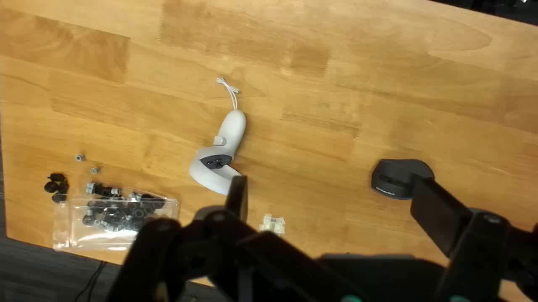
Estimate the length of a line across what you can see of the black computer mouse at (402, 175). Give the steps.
True span: about 6.6 cm
Opposite edges: (402, 199), (403, 159)
Span in the image = sqrt((403 - 402)^2 + (199 - 159)^2) = 40 px
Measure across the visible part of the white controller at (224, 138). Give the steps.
True span: about 15.3 cm
Opposite edges: (209, 188), (236, 102)
Span in the image = sqrt((236 - 209)^2 + (188 - 102)^2) = 90 px
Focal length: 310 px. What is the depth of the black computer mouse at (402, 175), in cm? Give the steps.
Distance = focal length * true span / span in the image = 310 * 6.6 / 40 = 51.1 cm
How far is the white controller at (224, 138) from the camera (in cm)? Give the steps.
Distance = focal length * true span / span in the image = 310 * 15.3 / 90 = 52.7 cm
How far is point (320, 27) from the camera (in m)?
0.479
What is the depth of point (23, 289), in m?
1.765
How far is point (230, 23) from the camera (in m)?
0.488
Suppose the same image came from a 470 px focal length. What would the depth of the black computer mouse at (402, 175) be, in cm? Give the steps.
Distance = focal length * true span / span in the image = 470 * 6.6 / 40 = 77.5 cm
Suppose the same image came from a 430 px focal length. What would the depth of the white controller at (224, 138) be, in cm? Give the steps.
Distance = focal length * true span / span in the image = 430 * 15.3 / 90 = 73.1 cm
